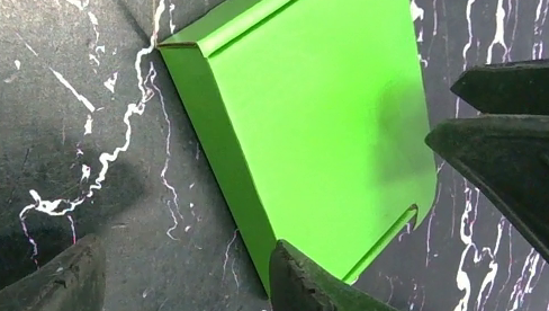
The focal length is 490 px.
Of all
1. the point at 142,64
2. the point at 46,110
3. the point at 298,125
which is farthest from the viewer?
the point at 298,125

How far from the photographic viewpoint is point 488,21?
0.313 m

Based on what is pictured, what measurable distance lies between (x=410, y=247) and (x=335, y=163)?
13.3 centimetres

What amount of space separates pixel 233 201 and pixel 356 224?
5.8 cm

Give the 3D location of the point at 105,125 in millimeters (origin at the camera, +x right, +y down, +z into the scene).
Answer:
(-54, -10, 151)

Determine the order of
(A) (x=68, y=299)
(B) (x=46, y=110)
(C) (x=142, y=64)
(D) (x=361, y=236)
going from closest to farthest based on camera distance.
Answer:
(A) (x=68, y=299)
(B) (x=46, y=110)
(C) (x=142, y=64)
(D) (x=361, y=236)

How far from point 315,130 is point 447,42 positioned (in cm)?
13.8

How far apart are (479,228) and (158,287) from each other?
0.265 metres

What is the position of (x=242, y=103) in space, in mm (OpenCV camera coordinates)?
(-11, -17, 157)

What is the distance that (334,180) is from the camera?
19.7cm

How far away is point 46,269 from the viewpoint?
0.335 feet

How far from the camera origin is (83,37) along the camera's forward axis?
0.141 metres

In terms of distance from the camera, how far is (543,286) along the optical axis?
49.3 cm

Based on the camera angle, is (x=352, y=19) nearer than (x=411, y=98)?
Yes

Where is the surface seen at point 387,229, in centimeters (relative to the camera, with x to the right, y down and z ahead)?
(5.1, 3.4, 23.3)

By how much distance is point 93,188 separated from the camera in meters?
0.152

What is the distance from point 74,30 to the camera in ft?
0.456

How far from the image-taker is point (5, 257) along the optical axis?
0.135 metres

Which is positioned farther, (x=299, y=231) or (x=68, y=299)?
(x=299, y=231)

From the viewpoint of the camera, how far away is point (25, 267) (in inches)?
5.50

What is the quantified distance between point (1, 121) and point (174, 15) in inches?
2.61
